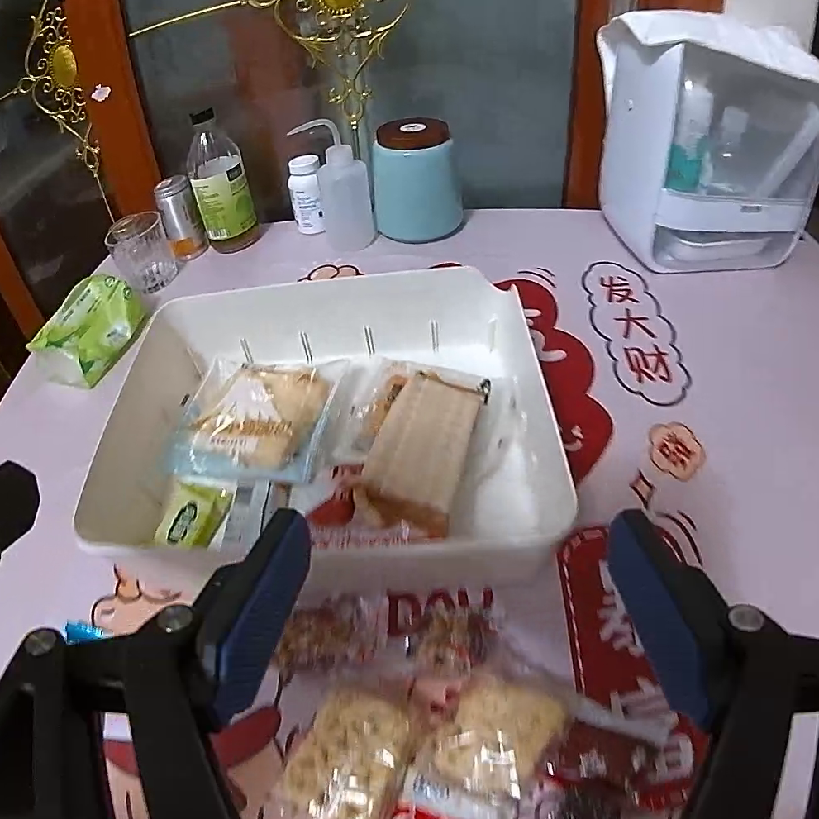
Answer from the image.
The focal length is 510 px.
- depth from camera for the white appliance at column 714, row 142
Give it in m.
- 0.450 m
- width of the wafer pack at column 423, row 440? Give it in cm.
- 6.0 cm
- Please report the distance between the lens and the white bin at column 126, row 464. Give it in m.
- 0.309 m
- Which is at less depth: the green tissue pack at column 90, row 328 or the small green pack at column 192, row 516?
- the small green pack
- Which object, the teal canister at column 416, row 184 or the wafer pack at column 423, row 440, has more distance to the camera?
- the teal canister
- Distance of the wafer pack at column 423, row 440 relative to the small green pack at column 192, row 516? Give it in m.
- 0.183 m
